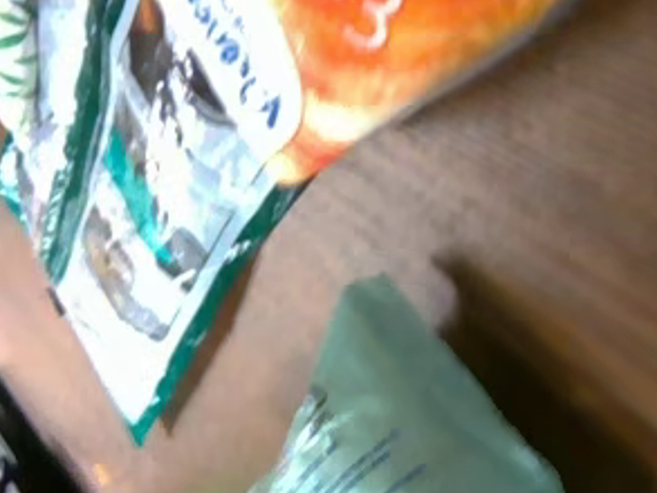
Operator: Depth check: which is nearer the camera, point column 99, row 467 or point column 270, row 88?
Robot: point column 270, row 88
Operator: Now determine: point column 90, row 301 or point column 539, row 440, which is farther from the camera?
Robot: point column 90, row 301
Operator: Point column 281, row 312 — depth in meters? Digits only.
Robot: 0.210
Operator: Could you estimate how far point column 66, row 444 is from the camera in meters? Digits only.
Robot: 0.464
Operator: depth from camera for point column 485, row 274
Measure in meters. Digits only.
Robot: 0.143
Operator: Please give distance of point column 66, row 444 from point column 99, row 467. Measure in meters. Digits only.
Robot: 0.056
Operator: What is the distance between point column 485, row 274 and point column 90, row 301, measured point to point in meters? Digits only.
Robot: 0.187
